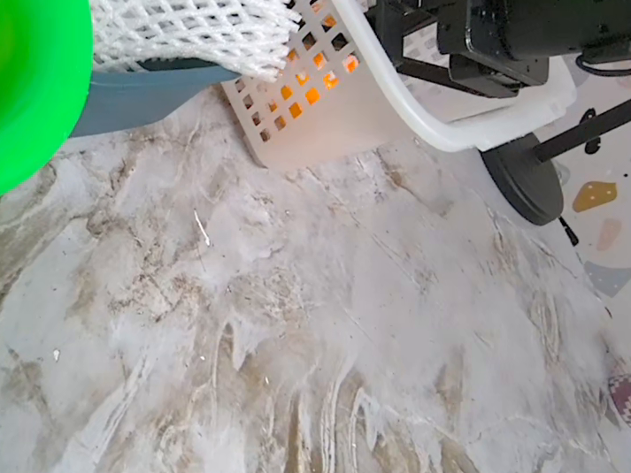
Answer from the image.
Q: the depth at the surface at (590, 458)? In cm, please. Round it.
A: The camera is 53 centimetres from the surface at (590, 458).
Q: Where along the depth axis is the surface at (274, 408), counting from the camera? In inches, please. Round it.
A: Estimated at 12 inches.
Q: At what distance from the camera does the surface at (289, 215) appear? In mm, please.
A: 362 millimetres or so.
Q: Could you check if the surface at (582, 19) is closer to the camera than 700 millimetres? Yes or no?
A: yes
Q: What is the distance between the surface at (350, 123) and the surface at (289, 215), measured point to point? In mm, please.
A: About 79 millimetres, straight-line.
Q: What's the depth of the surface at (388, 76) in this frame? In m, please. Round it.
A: Around 0.26 metres.
